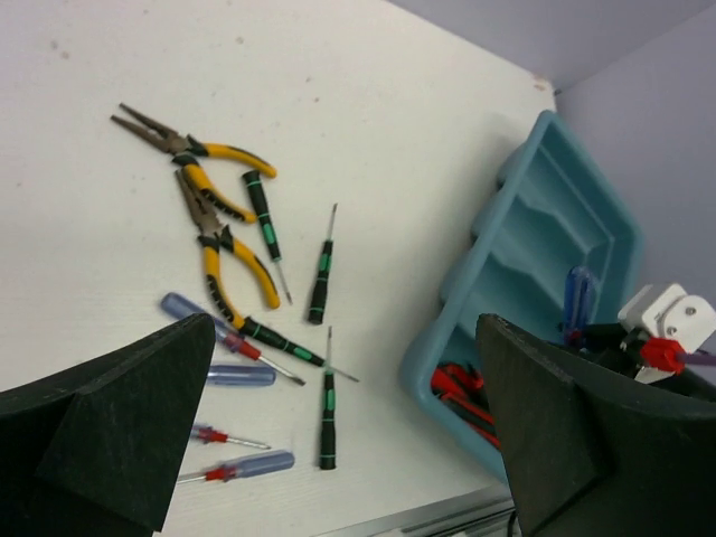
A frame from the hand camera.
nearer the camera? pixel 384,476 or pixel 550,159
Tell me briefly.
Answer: That would be pixel 384,476.
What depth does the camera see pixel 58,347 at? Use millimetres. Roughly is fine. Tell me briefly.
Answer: Roughly 346 mm.
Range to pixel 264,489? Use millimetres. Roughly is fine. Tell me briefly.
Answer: Close to 411 mm.
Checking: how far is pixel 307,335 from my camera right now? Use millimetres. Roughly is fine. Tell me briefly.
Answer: 467 mm from the camera.
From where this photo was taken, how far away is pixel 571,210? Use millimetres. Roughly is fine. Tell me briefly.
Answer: Approximately 727 mm.
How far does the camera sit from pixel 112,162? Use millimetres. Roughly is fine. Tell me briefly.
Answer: Its depth is about 396 mm.
